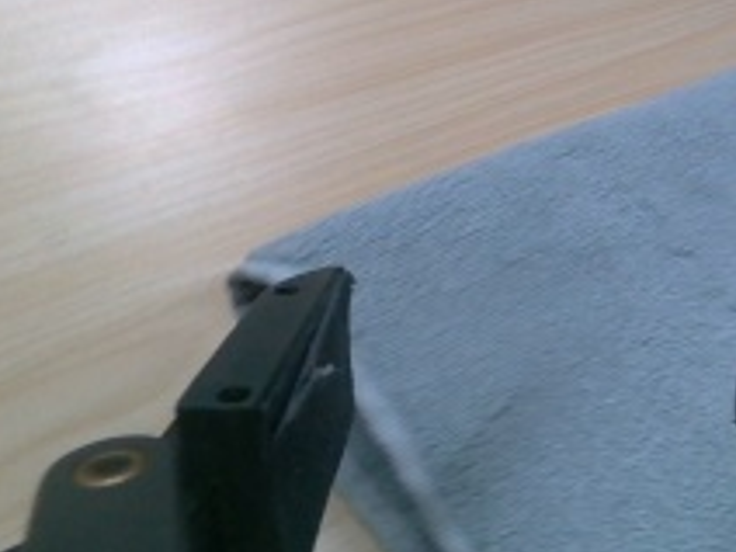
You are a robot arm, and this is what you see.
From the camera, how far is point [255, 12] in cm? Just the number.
30.8
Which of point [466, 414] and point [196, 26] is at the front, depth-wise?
point [466, 414]
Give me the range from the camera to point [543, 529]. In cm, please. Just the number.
17.3
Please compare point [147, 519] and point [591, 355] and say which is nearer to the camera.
point [147, 519]
